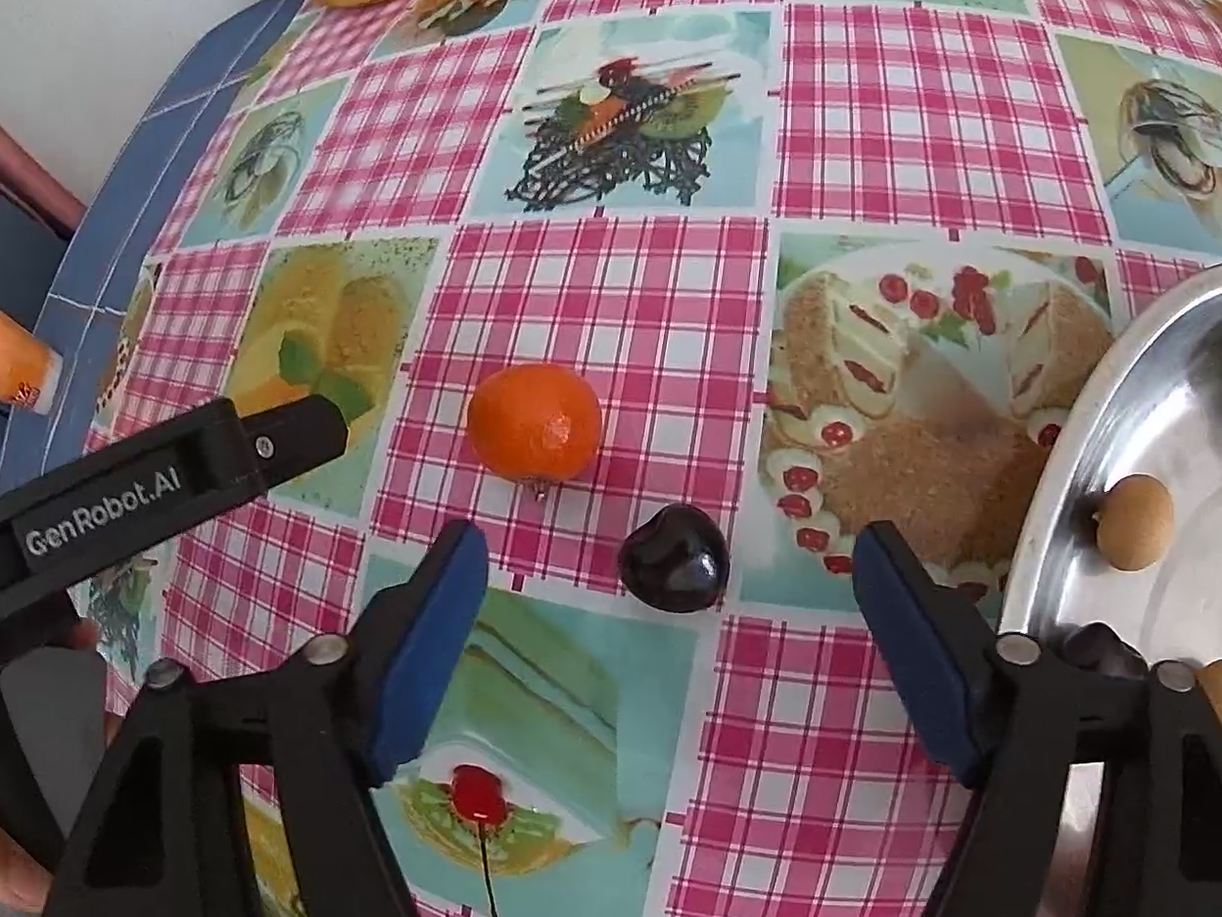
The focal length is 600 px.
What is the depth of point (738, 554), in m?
0.156
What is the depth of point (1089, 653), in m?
0.106
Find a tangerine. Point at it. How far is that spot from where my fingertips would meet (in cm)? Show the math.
Where the fingertips would meet: at (670, 537), depth ~ 12.9 cm
Tangerine: at (534, 421), depth ~ 15.0 cm
Forward = object depth - fingertip depth = 15.0 - 12.9 = 2.1 cm
Right of the fingertips ~ -3.4 cm
Down from the fingertips ~ -2.4 cm
Total distance = sqrt(forward**2 + right**2 + down**2) = sqrt(2.1**2 + (-3.4)**2 + (-2.4)**2) = 4.7 cm
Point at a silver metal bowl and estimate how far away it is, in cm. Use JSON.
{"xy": [1176, 399], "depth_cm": 13.3}
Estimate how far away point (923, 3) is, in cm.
21.4
